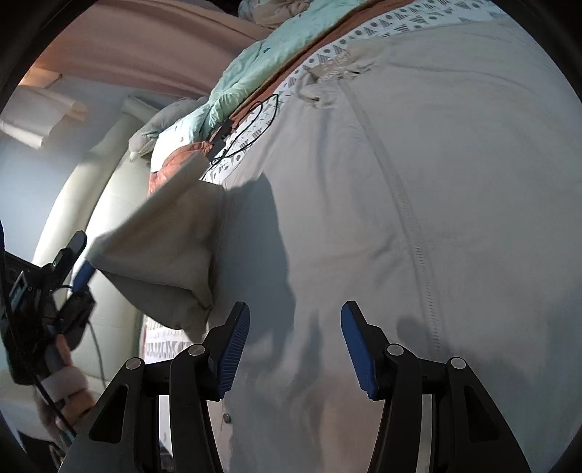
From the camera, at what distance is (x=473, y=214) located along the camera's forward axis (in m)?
0.12

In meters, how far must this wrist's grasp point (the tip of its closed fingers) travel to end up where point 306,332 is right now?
0.07

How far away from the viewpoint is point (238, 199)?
0.38 m

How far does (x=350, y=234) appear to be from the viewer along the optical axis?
0.19 metres

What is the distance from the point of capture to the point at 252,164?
39.9 cm

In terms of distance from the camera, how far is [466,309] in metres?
0.10

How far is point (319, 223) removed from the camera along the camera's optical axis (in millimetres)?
223

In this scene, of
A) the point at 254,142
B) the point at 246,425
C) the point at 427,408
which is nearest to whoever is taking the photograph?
the point at 427,408

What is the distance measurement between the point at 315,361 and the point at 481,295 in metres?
0.14

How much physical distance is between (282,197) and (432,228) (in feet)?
0.64

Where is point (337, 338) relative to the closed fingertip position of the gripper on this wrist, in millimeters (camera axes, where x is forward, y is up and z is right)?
(35, -33, 33)

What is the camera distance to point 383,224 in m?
0.17

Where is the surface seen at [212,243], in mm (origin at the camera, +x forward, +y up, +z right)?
(378, 12, -144)

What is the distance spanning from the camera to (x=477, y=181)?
0.12m

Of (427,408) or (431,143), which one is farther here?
(431,143)

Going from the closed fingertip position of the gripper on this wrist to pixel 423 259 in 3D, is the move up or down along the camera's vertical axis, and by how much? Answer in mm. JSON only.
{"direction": "up", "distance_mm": 30}

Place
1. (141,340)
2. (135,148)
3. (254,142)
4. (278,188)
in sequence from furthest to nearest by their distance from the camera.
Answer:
(135,148) → (141,340) → (254,142) → (278,188)

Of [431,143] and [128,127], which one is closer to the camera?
[431,143]

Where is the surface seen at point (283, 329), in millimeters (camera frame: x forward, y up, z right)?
(209, -77, -10)

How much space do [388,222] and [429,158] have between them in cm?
6.8

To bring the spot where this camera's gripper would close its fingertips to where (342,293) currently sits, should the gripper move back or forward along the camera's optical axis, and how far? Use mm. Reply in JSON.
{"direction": "forward", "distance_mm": 47}

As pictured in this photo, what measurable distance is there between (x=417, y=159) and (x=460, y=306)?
12.5 cm

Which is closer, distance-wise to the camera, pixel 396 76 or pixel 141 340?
pixel 396 76

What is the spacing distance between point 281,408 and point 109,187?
127.9cm

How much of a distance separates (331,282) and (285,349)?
3.09 inches

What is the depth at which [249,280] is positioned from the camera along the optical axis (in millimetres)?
275

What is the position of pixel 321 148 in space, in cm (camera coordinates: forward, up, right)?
(26.2, 12.8, 3.4)
